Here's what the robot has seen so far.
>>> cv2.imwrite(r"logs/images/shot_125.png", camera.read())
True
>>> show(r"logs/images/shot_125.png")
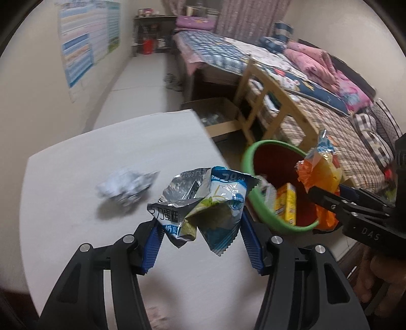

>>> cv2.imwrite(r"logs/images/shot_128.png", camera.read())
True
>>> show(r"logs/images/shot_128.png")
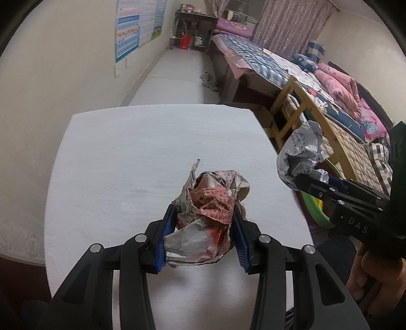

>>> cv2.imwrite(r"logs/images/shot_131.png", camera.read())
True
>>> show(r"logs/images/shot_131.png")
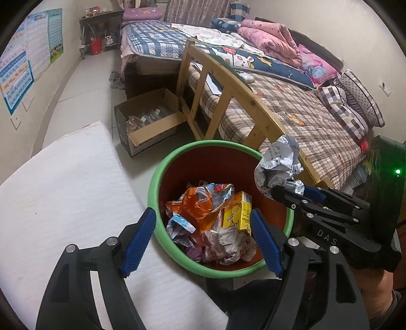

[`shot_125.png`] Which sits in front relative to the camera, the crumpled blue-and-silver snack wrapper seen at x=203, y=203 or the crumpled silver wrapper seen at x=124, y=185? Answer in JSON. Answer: {"result": "crumpled blue-and-silver snack wrapper"}
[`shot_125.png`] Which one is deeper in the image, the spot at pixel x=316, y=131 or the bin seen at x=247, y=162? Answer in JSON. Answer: {"result": "spot at pixel x=316, y=131"}
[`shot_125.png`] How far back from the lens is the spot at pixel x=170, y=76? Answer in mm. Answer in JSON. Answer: {"result_mm": 1301}
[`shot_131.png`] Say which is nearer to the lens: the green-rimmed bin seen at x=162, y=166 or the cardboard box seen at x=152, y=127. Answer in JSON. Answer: {"result": "green-rimmed bin"}
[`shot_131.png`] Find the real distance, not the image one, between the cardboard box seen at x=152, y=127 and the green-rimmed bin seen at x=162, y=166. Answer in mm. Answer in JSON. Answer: {"result_mm": 494}
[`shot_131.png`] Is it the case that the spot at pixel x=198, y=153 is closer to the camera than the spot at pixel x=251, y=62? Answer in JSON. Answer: {"result": true}
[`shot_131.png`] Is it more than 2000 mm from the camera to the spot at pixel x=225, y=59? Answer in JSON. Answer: {"result": false}
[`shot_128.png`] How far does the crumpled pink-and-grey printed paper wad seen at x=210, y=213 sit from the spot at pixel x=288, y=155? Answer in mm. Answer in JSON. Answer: {"result_mm": 116}
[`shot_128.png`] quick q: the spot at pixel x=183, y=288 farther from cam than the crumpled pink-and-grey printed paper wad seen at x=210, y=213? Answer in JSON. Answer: {"result": true}
